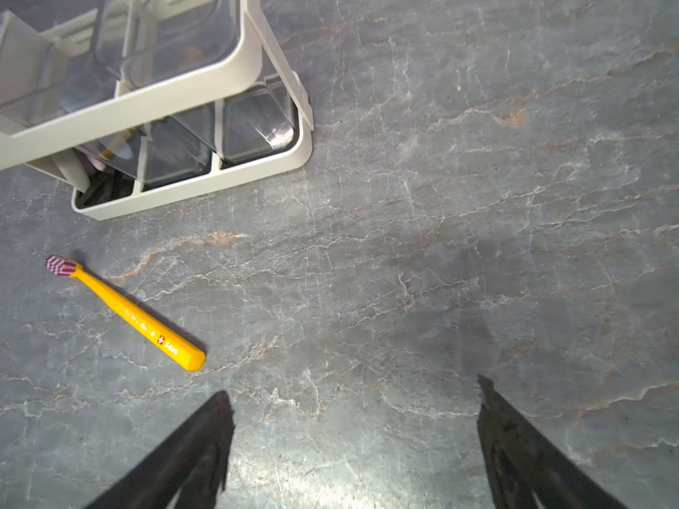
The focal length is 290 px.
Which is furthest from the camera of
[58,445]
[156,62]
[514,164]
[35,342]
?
[35,342]

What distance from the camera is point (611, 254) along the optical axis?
164mm

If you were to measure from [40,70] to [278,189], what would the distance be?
0.537ft

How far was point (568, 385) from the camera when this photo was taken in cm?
15.5

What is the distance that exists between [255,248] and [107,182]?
163 millimetres

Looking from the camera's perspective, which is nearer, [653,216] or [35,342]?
[653,216]

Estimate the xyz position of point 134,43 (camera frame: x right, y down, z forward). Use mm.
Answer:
(-122, -118, 174)

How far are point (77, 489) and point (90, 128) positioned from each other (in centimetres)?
23.8

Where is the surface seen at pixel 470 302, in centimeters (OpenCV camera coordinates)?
(8.4, 2.8, 17.9)

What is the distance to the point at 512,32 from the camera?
0.218 meters

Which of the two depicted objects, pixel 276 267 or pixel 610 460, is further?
pixel 276 267

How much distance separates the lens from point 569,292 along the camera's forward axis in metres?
0.166

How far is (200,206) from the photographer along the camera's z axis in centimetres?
25.9

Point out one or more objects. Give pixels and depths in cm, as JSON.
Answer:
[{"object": "toothbrush holder", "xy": [119, 111], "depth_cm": 16.9}]

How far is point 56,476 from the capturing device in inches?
9.01

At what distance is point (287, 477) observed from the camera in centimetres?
18.4

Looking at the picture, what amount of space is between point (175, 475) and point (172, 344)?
165mm

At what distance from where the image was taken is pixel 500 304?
0.572 ft
